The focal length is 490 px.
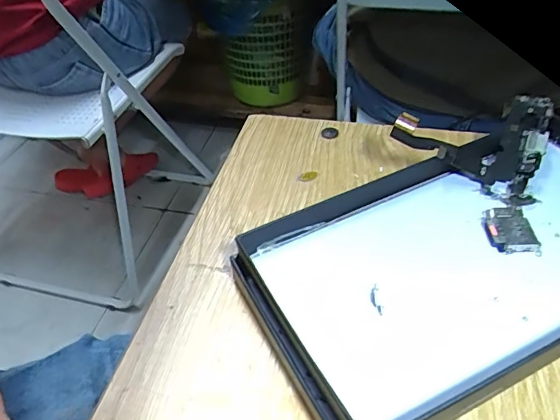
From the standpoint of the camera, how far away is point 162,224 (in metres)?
1.367

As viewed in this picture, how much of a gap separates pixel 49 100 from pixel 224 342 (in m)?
0.905

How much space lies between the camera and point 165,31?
4.032 ft

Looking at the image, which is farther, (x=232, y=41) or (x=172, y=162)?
(x=172, y=162)

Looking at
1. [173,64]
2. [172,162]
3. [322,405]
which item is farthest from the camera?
[172,162]

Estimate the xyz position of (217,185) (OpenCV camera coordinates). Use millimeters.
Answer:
(-35, -13, 271)

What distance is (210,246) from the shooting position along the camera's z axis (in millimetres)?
237

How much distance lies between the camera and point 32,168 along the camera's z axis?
4.722 ft

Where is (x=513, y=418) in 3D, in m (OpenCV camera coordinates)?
(0.081, 0.072, 0.170)

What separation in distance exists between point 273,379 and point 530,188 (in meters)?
0.142

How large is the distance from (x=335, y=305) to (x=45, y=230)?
54.16 inches

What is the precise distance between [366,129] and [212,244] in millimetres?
125

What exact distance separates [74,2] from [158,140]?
630mm

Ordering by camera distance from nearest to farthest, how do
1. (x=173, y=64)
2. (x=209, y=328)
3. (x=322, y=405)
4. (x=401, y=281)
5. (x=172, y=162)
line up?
(x=322, y=405), (x=209, y=328), (x=401, y=281), (x=173, y=64), (x=172, y=162)

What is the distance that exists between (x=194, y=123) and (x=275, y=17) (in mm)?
520

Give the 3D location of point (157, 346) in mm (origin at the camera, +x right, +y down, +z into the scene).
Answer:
(-50, 55, 198)

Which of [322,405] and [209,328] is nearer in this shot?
[322,405]

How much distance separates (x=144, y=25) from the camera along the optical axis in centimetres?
110.6

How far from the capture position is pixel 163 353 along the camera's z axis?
0.644ft

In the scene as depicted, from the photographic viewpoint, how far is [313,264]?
21.8cm

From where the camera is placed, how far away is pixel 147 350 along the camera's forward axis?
19.7 cm

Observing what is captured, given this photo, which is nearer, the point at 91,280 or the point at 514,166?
the point at 514,166

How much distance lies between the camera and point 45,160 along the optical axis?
1423mm
